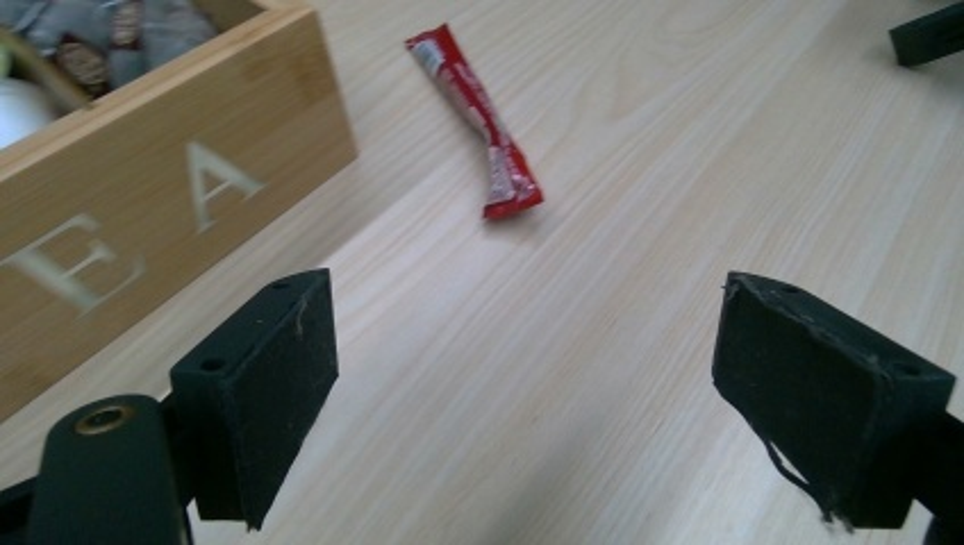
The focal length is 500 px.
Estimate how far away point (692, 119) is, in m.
0.26
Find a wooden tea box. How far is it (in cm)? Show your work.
Position in the image: (137, 214)
Edges: (78, 111), (201, 274)
Apparent size = sqrt((201 - 78)**2 + (274 - 111)**2) = 204 px
True size ~ 7.4 cm
Distance = focal length * true size / apparent size = 500 * 7.4 / 204 = 18.1 cm
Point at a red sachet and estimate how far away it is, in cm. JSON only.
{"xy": [478, 116], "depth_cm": 24.3}
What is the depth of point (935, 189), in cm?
22.9
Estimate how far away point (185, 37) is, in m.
0.18
